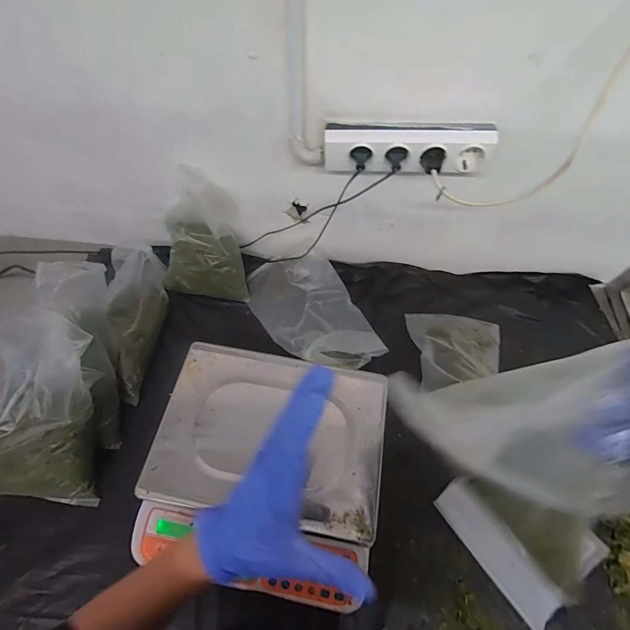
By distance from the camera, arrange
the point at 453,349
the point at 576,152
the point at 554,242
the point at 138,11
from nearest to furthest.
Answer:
1. the point at 576,152
2. the point at 138,11
3. the point at 453,349
4. the point at 554,242

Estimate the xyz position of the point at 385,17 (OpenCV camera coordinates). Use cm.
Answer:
(8.4, -35.7, 41.4)

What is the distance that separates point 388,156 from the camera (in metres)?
0.506

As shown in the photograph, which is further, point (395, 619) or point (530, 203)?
point (530, 203)

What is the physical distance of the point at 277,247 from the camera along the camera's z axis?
752 mm

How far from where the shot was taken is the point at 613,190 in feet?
2.060

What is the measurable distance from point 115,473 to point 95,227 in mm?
659

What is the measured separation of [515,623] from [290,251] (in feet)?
2.356

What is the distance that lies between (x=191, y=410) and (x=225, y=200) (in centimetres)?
37.7

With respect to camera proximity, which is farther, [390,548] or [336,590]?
[390,548]

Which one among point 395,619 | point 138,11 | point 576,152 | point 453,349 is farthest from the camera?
point 453,349

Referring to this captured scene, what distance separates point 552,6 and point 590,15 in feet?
0.140

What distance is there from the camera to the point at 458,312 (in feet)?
2.401

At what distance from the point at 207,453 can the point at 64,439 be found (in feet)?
0.679

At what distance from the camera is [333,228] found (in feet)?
2.242

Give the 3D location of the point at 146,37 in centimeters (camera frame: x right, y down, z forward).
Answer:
(-21.6, -35.7, 44.4)

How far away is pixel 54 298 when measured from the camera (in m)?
0.474

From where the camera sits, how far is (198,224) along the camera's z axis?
0.666 metres

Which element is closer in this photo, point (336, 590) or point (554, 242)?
point (336, 590)

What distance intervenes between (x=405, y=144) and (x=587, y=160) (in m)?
0.349

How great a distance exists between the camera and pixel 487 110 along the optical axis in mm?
473

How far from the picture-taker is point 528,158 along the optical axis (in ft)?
1.692

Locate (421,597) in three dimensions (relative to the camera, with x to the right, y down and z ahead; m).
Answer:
(0.155, 0.412, 0.503)
